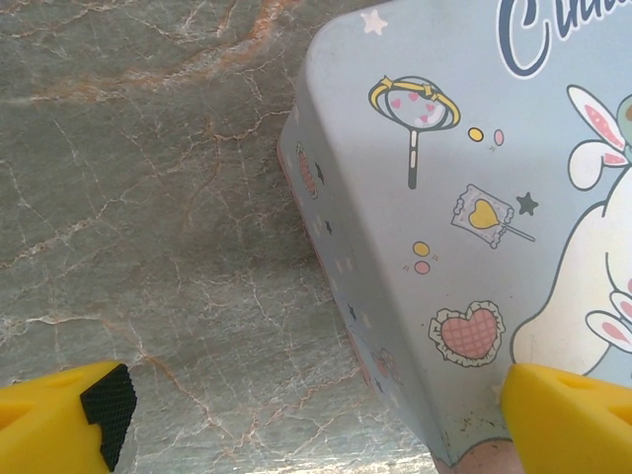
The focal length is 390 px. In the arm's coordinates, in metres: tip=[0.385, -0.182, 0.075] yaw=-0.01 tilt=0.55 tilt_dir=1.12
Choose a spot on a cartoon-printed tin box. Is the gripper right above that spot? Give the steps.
Cartoon-printed tin box: pixel (455, 143)
Where the gripper would land: (278, 331)
Gap right in the image ≈ 0.032 m
Gap up in the image ≈ 0.056 m
Image right, in the arm's axes = (cos(yaw), sin(yaw)) = (cos(-0.01), sin(-0.01)) = (1.000, -0.010)
Image up, in the arm's axes = (-sin(yaw), cos(yaw)) = (0.010, 1.000)
Move = gap right × image right + gap up × image up = 0.032 × (1.000, -0.010) + 0.056 × (0.010, 1.000) = (0.033, 0.056) m
New position = tip + move = (0.385, -0.182) + (0.033, 0.056) = (0.418, -0.126) m
Length of the move = √(0.033² + 0.056²) = 0.065 m
Lined up (within 0.02 m)? 0.065 ≥ 0.02, so no
